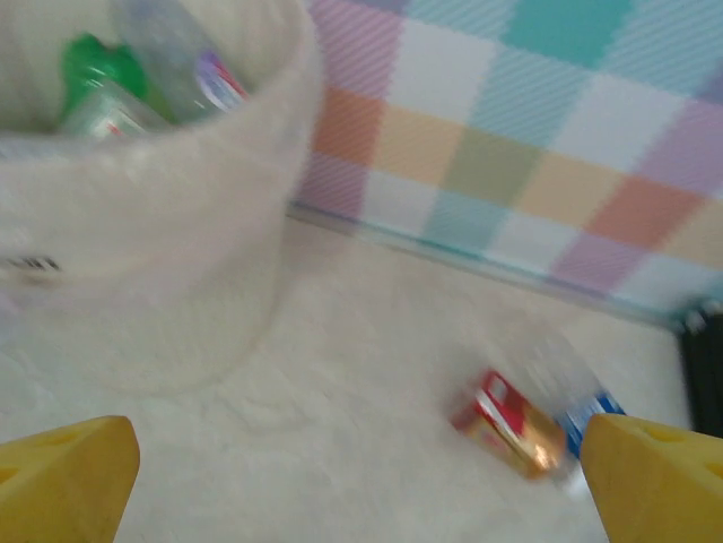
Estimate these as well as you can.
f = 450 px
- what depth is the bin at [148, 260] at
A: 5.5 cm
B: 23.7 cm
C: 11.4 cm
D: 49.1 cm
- B: 23.7 cm
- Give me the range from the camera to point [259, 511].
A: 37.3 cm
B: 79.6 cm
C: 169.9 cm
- A: 37.3 cm
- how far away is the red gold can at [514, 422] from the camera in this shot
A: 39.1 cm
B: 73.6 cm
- A: 39.1 cm
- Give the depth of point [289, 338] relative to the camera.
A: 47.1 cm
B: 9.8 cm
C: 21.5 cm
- A: 47.1 cm
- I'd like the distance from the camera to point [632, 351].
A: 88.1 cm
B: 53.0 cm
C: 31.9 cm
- B: 53.0 cm
